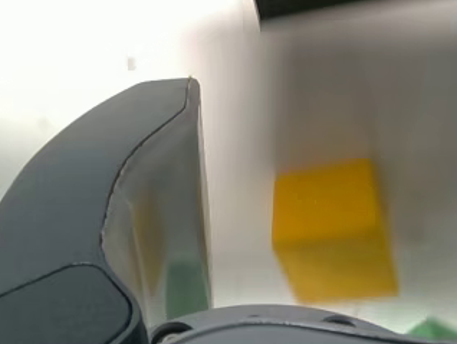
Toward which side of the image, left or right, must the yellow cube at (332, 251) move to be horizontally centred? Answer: Left.
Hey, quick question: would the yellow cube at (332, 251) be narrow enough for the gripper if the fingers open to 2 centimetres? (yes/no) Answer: No.
